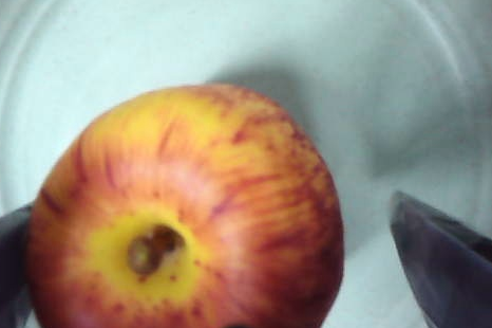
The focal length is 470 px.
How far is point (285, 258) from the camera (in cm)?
8.4
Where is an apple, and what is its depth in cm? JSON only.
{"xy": [186, 222], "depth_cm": 8.6}
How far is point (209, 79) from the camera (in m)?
0.149
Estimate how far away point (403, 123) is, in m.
0.141
